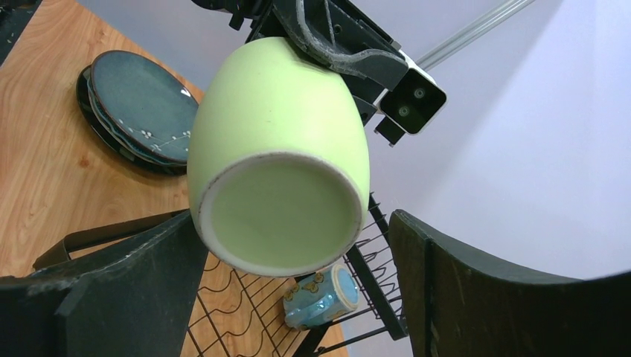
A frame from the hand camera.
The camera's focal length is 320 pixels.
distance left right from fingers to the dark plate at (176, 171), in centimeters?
Left: 21.9 cm
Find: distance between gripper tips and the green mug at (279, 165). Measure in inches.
~2.3 in
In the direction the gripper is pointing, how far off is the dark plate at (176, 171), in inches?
~10.3 in
